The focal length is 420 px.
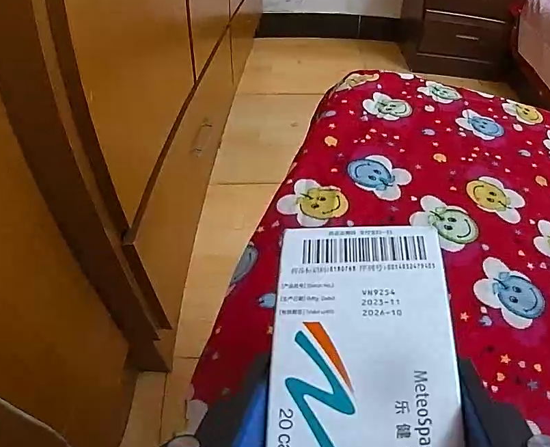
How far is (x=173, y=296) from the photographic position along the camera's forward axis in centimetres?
73.5

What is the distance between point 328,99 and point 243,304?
0.631ft

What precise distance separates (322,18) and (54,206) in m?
1.68

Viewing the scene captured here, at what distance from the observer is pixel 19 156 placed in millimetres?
374

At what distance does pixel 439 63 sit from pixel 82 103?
5.010 feet

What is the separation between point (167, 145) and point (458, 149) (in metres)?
0.50

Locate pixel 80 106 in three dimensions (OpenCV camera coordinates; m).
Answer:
(-0.202, -0.118, 0.383)

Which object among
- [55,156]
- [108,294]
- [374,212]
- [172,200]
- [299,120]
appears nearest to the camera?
[374,212]

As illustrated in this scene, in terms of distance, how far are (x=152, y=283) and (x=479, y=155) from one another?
472mm

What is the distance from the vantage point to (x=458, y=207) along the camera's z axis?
0.23 meters

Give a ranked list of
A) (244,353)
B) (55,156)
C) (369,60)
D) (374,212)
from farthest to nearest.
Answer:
(369,60)
(55,156)
(374,212)
(244,353)

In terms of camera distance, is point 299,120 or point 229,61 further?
point 299,120

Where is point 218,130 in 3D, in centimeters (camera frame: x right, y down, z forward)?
(-15.7, -24.8, 111.4)

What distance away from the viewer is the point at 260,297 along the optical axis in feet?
0.61

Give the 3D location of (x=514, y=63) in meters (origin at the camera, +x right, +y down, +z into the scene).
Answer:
(0.929, -0.680, 1.414)

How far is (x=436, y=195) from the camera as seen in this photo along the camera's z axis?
233 millimetres

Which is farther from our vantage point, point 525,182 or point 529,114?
point 529,114

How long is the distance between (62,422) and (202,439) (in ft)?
1.51

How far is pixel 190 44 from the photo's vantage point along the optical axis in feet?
2.37

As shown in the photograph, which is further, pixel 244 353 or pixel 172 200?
pixel 172 200

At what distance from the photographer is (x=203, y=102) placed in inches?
34.90

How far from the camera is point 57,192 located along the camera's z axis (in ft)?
1.39

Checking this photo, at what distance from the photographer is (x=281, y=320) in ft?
0.37
